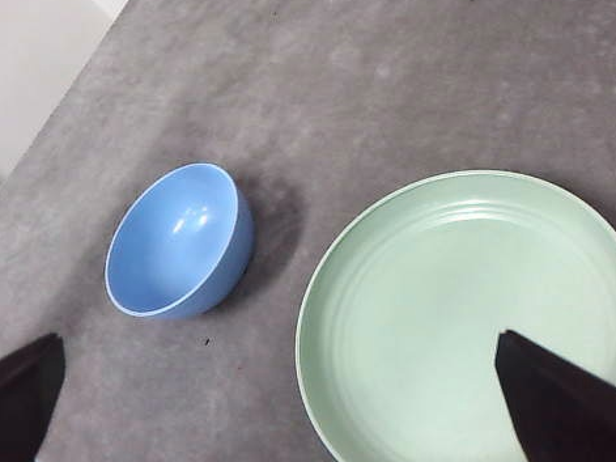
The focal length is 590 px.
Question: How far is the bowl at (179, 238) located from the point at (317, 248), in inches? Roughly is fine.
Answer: 6

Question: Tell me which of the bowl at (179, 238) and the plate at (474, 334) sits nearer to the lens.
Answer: plate

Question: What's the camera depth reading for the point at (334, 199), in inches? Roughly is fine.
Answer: 18

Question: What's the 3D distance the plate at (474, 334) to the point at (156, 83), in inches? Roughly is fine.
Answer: 20

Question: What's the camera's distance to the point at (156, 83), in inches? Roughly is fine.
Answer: 28

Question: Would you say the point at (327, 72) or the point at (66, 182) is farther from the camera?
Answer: point at (66, 182)

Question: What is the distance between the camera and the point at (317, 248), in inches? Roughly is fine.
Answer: 18

